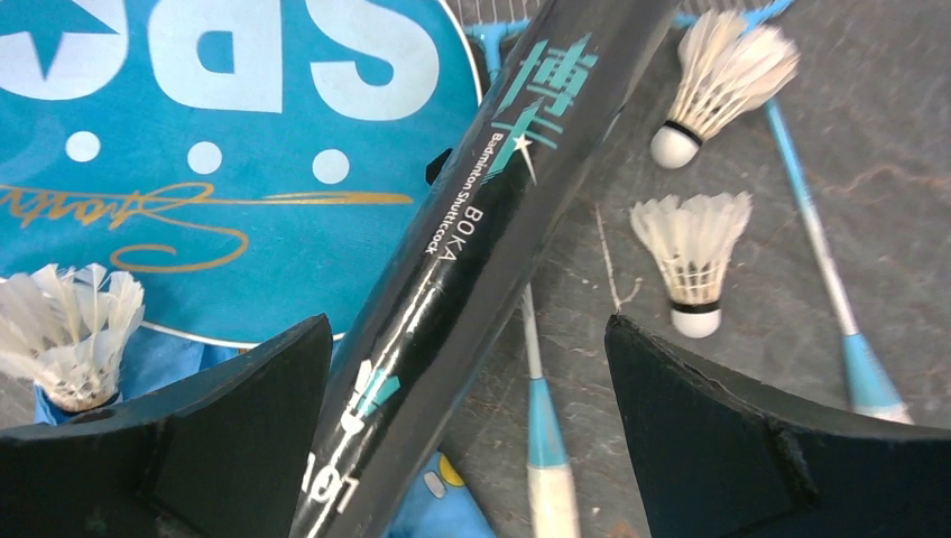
1. What's the fingertip-to-target distance if the target is the black tube at pixel 437,311? A rough figure will do. Spell it out.
Sixty-four millimetres.
2. Quick one: fingertip distance to the white shuttlecock at pixel 688,232? A rough figure will do. Spell it out.
One hundred sixty-one millimetres.
